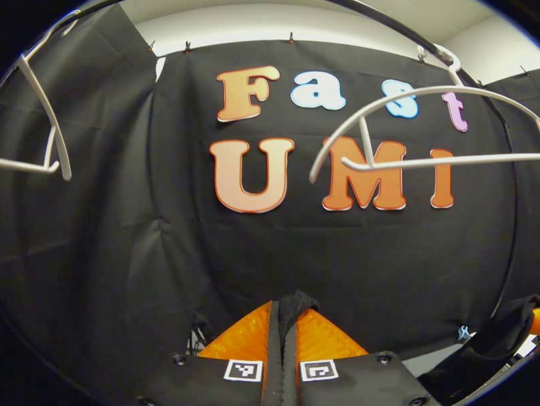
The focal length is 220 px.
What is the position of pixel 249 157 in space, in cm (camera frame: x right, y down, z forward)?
(-8.0, -19.5, 79.7)

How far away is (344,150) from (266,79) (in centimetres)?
48.6

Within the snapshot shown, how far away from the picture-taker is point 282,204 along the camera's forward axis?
78.9cm

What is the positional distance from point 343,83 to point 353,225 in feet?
2.222

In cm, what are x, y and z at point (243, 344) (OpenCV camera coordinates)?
(-1.4, 7.8, 8.3)

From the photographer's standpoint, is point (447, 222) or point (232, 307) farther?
point (232, 307)

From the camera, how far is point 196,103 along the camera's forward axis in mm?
808

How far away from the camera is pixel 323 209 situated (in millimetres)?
766

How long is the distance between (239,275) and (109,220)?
56.8cm

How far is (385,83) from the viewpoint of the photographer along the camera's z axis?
0.726 m

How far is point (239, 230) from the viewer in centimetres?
82.8

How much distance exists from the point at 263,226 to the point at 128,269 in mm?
566

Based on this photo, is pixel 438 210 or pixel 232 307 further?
pixel 232 307

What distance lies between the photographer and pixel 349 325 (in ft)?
2.575

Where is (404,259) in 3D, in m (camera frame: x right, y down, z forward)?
(0.549, 0.263, 0.727)

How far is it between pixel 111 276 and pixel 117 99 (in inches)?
28.63

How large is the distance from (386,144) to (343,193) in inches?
11.05

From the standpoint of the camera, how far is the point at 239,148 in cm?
79.0

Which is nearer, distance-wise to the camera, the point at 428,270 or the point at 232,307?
the point at 428,270

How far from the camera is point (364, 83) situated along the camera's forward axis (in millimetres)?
739

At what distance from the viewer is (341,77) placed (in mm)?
750
